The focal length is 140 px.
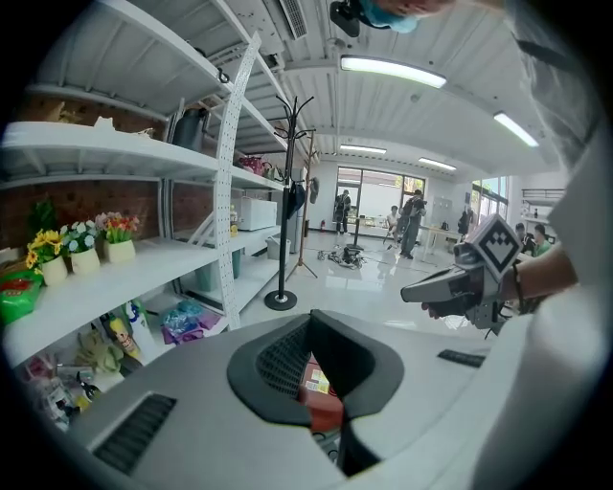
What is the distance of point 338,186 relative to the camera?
4.740 metres

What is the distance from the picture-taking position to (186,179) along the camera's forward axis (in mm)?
842

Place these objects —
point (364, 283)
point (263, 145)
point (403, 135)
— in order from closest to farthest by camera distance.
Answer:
point (263, 145) < point (364, 283) < point (403, 135)

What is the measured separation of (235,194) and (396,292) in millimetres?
2181

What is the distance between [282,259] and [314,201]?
764mm

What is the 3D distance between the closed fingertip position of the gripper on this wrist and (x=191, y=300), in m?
1.021

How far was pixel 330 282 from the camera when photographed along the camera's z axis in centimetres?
166.1

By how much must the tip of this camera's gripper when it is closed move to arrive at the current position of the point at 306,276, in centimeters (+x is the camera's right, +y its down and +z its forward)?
(-4.6, 33.5, 166.9)

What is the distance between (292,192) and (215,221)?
0.626 m

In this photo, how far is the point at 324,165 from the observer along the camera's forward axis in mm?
4495

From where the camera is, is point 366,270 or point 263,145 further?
point 366,270

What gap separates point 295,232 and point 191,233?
1.650m

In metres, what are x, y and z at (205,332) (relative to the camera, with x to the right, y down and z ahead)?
(-0.540, 0.458, 0.591)

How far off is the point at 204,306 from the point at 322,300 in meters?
0.989

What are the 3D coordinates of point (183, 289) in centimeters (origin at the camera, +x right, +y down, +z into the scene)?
(-100.8, 35.7, 91.8)

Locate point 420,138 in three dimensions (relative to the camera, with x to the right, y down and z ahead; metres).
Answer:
(2.644, -2.558, 2.465)

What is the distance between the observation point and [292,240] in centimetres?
247.6

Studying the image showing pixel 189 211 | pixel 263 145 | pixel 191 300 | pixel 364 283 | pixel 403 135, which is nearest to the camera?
pixel 191 300

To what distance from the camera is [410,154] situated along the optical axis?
3446mm

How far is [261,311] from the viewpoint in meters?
1.078

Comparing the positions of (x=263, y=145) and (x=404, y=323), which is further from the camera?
(x=263, y=145)

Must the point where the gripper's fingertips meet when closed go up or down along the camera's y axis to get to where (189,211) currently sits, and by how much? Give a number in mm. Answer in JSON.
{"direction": "up", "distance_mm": 343}

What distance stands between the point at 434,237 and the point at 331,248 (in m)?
4.252

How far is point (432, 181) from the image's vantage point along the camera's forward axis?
407.9cm

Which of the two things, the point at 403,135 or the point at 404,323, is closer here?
the point at 404,323

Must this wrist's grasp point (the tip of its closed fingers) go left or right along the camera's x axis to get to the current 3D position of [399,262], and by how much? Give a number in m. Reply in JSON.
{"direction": "right", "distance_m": 1.786}

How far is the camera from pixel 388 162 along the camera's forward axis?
4261 mm
